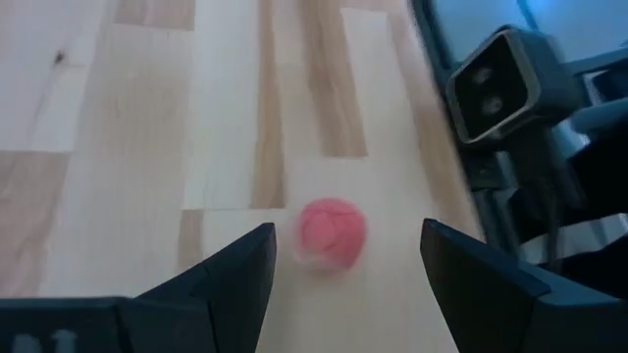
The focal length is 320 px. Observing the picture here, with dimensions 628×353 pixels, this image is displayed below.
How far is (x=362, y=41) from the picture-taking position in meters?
0.20

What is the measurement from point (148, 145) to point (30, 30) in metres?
0.08

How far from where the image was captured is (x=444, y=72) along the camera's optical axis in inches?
7.91

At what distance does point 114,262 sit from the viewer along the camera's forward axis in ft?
0.39

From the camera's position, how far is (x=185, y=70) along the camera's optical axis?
0.16 m

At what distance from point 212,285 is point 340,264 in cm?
6.4

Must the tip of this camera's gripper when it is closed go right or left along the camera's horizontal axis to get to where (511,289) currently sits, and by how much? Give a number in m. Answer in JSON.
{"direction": "right", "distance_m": 0.028}

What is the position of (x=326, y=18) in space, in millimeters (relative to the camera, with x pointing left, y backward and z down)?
(-6, -200, -102)

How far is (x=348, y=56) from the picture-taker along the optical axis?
0.19 metres

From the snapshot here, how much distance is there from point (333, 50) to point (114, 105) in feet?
0.39

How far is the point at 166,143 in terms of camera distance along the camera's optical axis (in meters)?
0.14

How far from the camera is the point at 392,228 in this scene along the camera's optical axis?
0.492 feet

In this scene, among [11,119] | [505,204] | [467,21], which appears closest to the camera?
[11,119]

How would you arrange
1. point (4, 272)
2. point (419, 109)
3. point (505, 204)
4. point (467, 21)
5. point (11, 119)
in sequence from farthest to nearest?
point (467, 21), point (419, 109), point (505, 204), point (11, 119), point (4, 272)

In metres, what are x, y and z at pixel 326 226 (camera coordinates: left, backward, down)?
(-0.003, -0.120, 0.018)

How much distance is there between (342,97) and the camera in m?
0.18

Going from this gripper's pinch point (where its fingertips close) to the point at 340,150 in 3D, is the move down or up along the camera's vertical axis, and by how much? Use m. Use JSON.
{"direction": "up", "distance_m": 0.034}

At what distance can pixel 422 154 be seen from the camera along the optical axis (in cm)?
17.3

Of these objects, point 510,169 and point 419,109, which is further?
point 419,109

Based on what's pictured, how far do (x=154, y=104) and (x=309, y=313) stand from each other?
11.7 cm

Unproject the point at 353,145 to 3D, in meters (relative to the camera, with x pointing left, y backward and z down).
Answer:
(-0.019, -0.165, -0.018)

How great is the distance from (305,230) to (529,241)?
0.379ft

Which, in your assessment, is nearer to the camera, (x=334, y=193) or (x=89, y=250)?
(x=89, y=250)

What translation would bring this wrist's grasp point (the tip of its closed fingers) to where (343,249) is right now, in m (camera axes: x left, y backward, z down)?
(0.000, -0.008, 0.007)

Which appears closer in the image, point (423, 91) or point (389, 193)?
point (389, 193)

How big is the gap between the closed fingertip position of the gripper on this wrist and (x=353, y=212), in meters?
0.02
